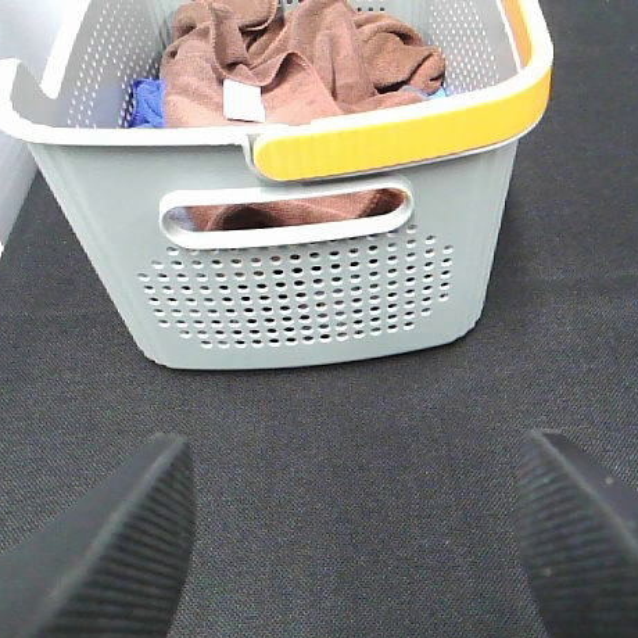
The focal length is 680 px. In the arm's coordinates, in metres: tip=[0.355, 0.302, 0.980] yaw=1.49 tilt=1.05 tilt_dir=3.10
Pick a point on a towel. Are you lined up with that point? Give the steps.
Towel: pixel (210, 75)
Spot straight below the gripper: below the picture
Gap right in the picture ≈ -0.106 m
Gap up in the picture ≈ 0.374 m
Picture right, in the arm's axes = (cos(yaw), sin(yaw)) = (cos(1.49), sin(1.49)) = (0.081, 0.997)
Picture up, in the arm's axes = (-sin(yaw), cos(yaw)) = (-0.997, 0.081)
Move = gap right × picture right + gap up × picture up = -0.106 × (0.081, 0.997) + 0.374 × (-0.997, 0.081) = (-0.381, -0.075) m
Target = tip + move = (0.355, 0.302) + (-0.381, -0.075) = (-0.026, 0.227) m
Distance to move = √((-0.381)² + (-0.075)²) = 0.388 m
Lined up (within 0.02 m)? 0.388 ≥ 0.02, so no
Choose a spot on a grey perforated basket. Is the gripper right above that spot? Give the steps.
Grey perforated basket: pixel (314, 298)
Spot straight below the gripper: below the picture
Gap right in the picture ≈ -0.028 m
Gap up in the picture ≈ 0.192 m
Picture right, in the arm's axes = (cos(yaw), sin(yaw)) = (cos(1.49), sin(1.49)) = (0.081, 0.997)
Picture up, in the arm's axes = (-sin(yaw), cos(yaw)) = (-0.997, 0.081)
Move = gap right × picture right + gap up × picture up = -0.028 × (0.081, 0.997) + 0.192 × (-0.997, 0.081) = (-0.194, -0.012) m
Target = tip + move = (0.355, 0.302) + (-0.194, -0.012) = (0.161, 0.290) m
Distance to move = √((-0.194)² + (-0.012)²) = 0.194 m
Lined up (within 0.02 m)? 0.194 ≥ 0.02, so no
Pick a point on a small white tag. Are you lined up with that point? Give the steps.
Small white tag: pixel (243, 104)
Spot straight below the gripper: below the picture
Gap right in the picture ≈ -0.080 m
Gap up in the picture ≈ 0.348 m
Picture right, in the arm's axes = (cos(yaw), sin(yaw)) = (cos(1.49), sin(1.49)) = (0.081, 0.997)
Picture up, in the arm's axes = (-sin(yaw), cos(yaw)) = (-0.997, 0.081)
Move = gap right × picture right + gap up × picture up = -0.080 × (0.081, 0.997) + 0.348 × (-0.997, 0.081) = (-0.353, -0.052) m
Target = tip + move = (0.355, 0.302) + (-0.353, -0.052) = (0.002, 0.250) m
Distance to move = √((-0.353)² + (-0.052)²) = 0.357 m
Lined up (within 0.02 m)? 0.357 ≥ 0.02, so no
